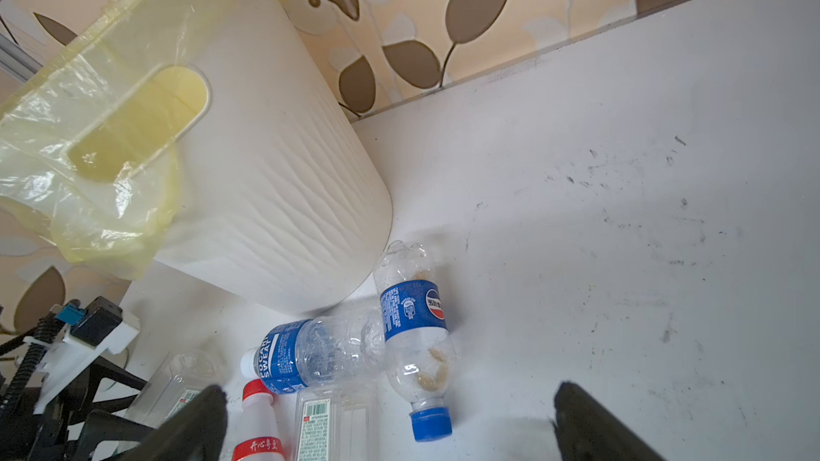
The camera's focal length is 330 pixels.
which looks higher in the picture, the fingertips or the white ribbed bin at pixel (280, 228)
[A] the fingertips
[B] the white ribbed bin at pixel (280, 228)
[B] the white ribbed bin at pixel (280, 228)
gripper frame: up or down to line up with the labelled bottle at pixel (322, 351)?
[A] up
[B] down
[B] down
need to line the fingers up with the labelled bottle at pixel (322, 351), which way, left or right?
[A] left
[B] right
[A] left
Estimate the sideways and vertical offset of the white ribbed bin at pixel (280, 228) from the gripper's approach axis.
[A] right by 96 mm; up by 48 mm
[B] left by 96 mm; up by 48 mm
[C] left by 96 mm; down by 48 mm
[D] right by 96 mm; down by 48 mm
[C] left by 96 mm; down by 48 mm
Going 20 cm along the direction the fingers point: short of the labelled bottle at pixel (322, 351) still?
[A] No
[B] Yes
[A] No
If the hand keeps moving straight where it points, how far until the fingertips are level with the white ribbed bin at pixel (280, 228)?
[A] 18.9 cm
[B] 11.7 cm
[A] 18.9 cm
